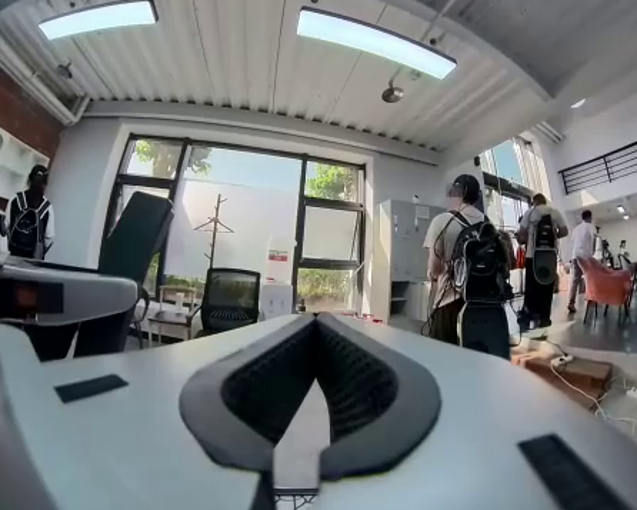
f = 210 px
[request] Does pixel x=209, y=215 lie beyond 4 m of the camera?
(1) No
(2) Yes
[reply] (1) No
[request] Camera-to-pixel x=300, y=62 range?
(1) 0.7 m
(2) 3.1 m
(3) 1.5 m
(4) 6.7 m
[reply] (3) 1.5 m
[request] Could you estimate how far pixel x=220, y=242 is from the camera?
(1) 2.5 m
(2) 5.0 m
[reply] (1) 2.5 m
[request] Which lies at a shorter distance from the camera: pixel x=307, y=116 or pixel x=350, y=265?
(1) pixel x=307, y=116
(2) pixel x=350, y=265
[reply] (1) pixel x=307, y=116
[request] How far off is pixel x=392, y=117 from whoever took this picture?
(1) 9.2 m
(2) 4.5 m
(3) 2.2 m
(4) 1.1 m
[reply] (3) 2.2 m
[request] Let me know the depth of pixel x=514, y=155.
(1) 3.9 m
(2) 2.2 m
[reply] (1) 3.9 m
